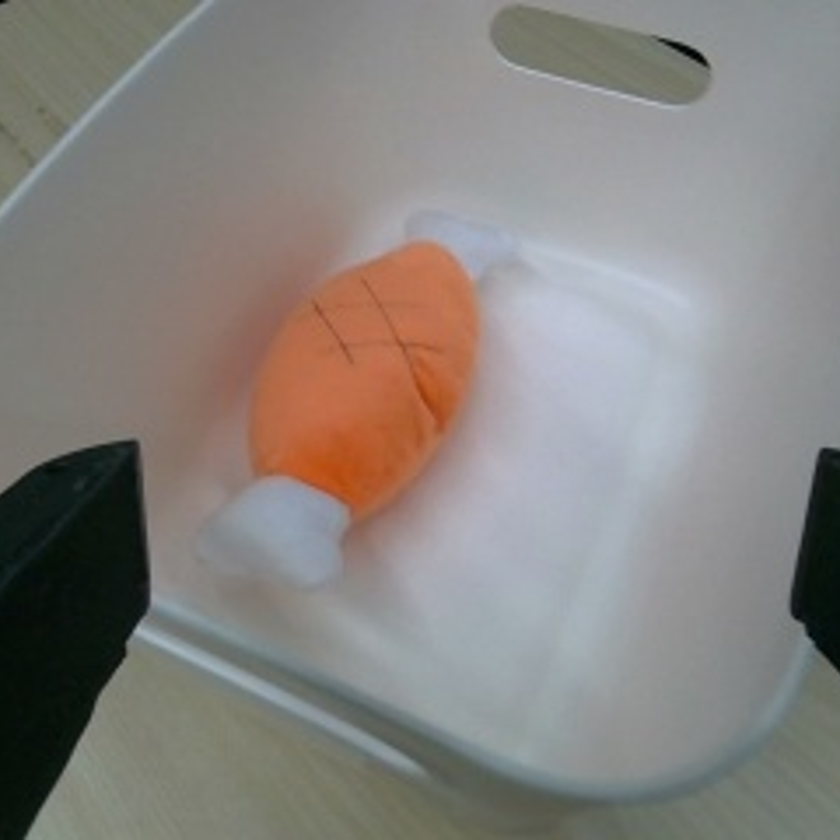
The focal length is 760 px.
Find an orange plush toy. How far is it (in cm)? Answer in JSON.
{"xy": [355, 397], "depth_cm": 25.8}
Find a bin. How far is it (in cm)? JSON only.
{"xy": [775, 246], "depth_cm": 28.5}
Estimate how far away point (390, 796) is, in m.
0.244
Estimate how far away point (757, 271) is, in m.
0.300
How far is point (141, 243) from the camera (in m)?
0.224
